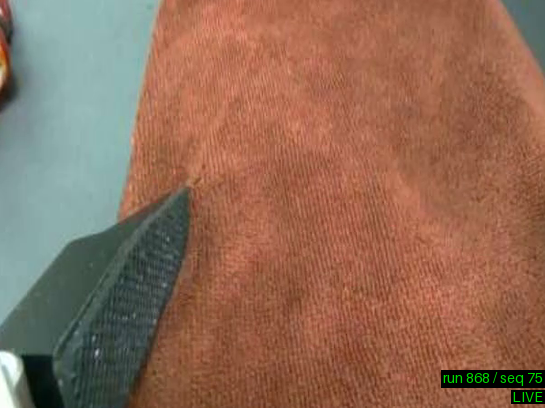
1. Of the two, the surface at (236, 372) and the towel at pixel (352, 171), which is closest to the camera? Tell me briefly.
The closer one is the surface at (236, 372).
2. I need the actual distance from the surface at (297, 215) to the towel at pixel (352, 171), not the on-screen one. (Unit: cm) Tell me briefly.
The distance is about 1.9cm.
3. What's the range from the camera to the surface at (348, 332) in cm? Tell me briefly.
Its depth is about 10.1cm.
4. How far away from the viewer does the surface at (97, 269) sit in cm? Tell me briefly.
9.1cm, roughly.
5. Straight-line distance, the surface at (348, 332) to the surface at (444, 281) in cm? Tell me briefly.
It's about 2.6cm.
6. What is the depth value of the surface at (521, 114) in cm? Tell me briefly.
Close to 12.1cm.
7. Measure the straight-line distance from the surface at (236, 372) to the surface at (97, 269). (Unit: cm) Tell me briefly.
approx 3.3cm
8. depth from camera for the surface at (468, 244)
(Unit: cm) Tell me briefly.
The surface at (468, 244) sits about 10.8cm away.
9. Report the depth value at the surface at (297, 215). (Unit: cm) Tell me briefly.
I'd say 11.7cm.
